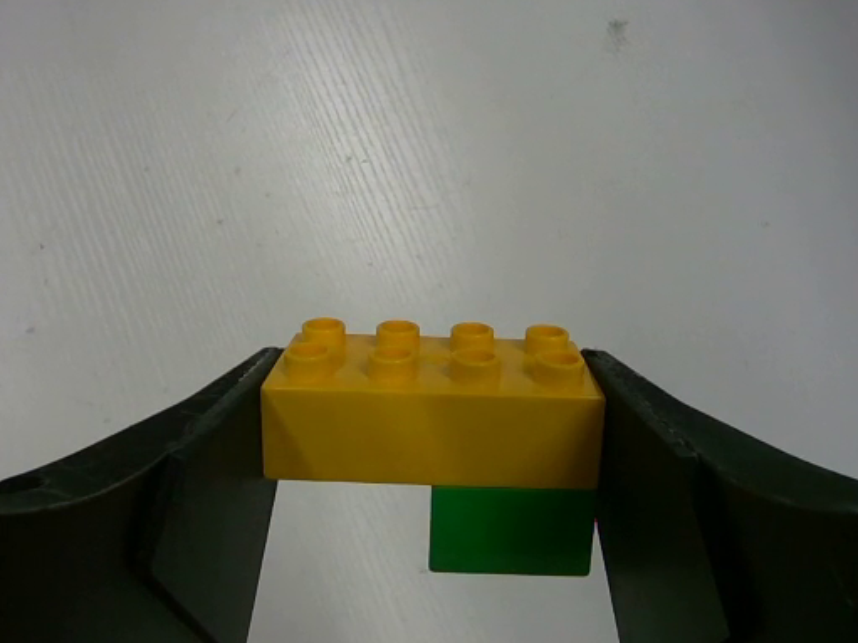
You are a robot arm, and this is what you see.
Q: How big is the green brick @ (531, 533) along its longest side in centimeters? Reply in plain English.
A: It measures roughly 3.0 centimetres.
